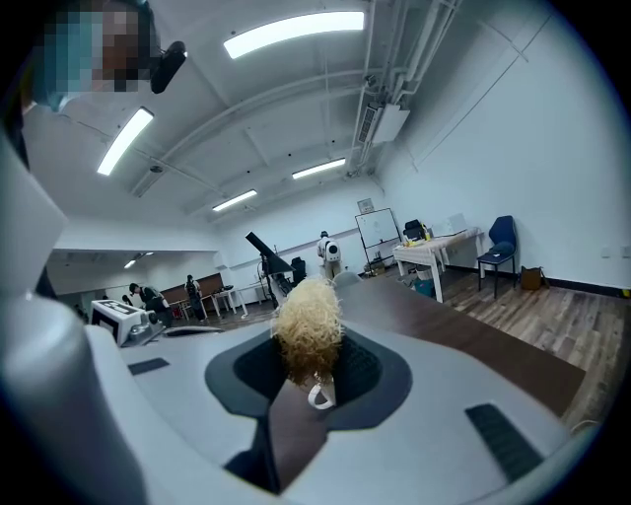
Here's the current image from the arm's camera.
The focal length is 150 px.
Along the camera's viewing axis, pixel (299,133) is 263 centimeters out.
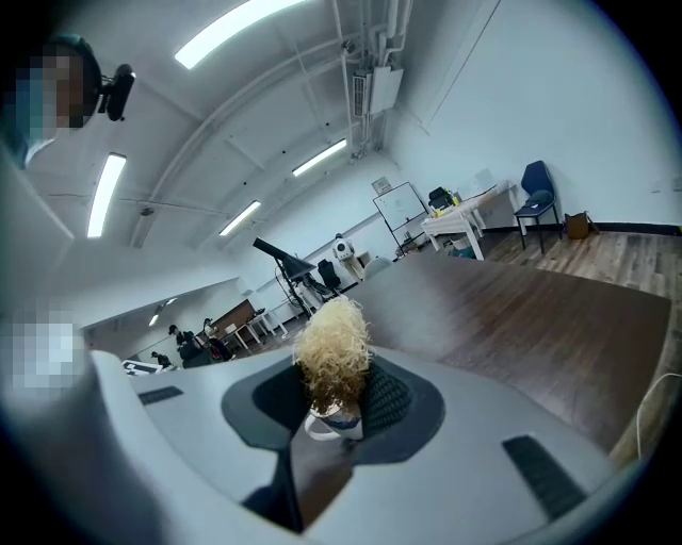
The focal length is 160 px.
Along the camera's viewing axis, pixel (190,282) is 298 centimeters out.
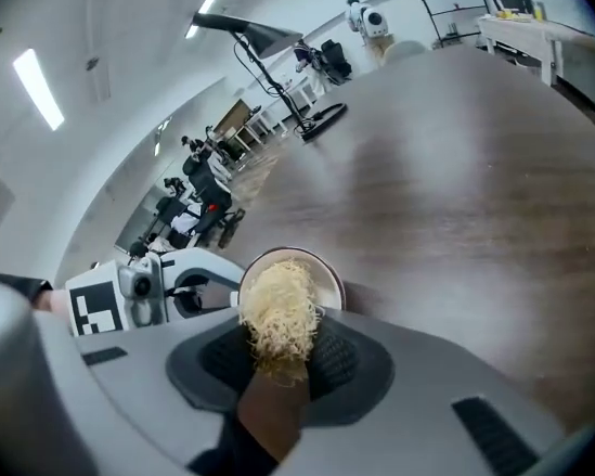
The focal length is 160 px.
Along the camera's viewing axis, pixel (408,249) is 17 centimeters out.
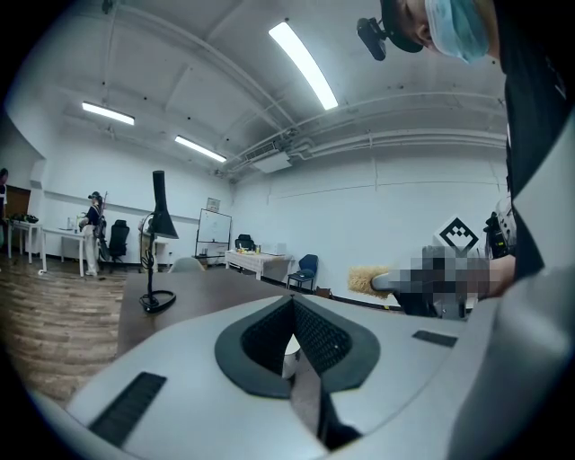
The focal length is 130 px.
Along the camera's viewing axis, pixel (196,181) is 364 centimeters out.
